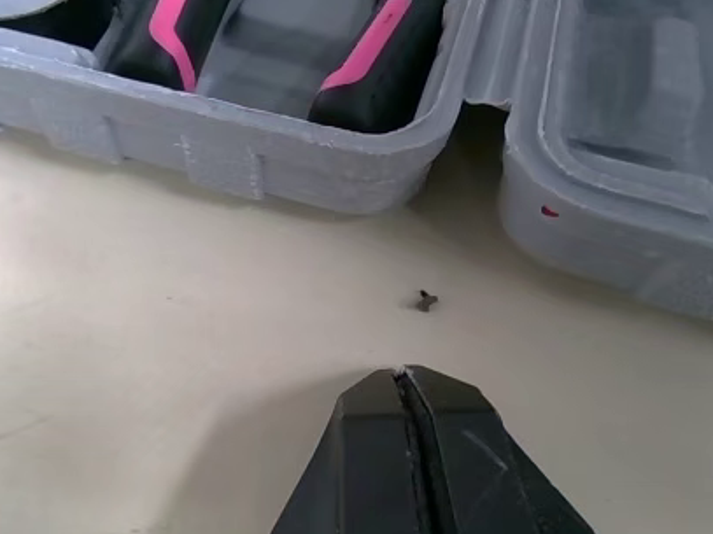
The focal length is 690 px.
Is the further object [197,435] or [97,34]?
[97,34]

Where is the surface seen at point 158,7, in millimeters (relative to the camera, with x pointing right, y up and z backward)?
(-33, 43, -116)

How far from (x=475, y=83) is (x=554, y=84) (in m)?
0.01

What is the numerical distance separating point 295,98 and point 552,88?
46 mm

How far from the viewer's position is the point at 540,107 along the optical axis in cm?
10.9

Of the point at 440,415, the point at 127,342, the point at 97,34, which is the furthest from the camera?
the point at 97,34

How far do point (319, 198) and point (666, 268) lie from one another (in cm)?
5.3

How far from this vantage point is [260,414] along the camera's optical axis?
0.09 meters

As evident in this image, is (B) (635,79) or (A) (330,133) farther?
(B) (635,79)

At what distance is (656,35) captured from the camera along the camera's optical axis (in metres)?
0.14

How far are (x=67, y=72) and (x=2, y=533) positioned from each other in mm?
66

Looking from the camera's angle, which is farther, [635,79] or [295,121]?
[635,79]

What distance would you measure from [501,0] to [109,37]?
0.234 ft

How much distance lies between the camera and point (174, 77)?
0.369ft

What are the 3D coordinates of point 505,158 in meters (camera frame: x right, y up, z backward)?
(0.022, 0.016, -0.106)

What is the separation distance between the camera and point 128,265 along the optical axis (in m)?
0.11

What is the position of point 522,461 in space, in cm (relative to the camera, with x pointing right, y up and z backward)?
(1.8, -2.1, -7.2)

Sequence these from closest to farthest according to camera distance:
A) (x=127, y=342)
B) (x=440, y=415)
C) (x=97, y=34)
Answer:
(x=440, y=415) < (x=127, y=342) < (x=97, y=34)

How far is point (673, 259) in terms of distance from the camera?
10.0 centimetres

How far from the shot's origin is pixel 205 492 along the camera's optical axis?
0.09 meters

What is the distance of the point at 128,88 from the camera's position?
4.00 inches

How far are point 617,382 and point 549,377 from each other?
10mm

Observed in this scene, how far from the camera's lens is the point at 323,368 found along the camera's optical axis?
0.328 ft
